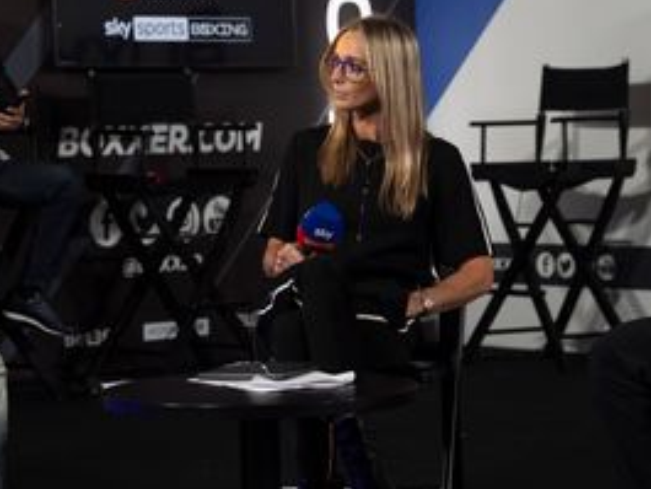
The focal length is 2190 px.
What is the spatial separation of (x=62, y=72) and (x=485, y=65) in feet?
6.33

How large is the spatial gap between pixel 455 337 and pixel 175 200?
13.7ft

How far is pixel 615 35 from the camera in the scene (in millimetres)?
8769

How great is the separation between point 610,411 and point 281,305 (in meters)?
0.84

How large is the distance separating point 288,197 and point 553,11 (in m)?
4.45

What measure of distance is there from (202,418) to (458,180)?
2460 millimetres

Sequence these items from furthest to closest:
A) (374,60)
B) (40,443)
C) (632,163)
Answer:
(632,163), (40,443), (374,60)

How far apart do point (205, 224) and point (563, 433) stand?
2497 millimetres

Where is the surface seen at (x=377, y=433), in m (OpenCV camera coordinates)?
(0.16, 0.57, 6.63)

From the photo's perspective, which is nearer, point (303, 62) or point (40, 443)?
point (40, 443)

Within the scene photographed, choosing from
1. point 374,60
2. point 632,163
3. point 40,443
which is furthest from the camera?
point 632,163

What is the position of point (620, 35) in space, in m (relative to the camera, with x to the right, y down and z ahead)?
(1.17, -0.83, 8.75)

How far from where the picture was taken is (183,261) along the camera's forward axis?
26.8 feet

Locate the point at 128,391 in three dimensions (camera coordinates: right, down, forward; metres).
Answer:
(-0.35, 0.27, 3.93)

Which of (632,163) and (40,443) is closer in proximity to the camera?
(40,443)

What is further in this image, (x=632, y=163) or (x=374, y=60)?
(x=632, y=163)

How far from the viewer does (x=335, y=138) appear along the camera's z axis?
15.4ft

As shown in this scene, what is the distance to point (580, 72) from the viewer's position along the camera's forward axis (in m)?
8.39

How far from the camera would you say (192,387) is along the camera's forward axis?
3.98 m

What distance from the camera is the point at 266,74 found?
893 cm

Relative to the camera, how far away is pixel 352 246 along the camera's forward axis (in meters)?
4.63

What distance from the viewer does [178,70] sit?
28.0 ft

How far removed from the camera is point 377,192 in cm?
465
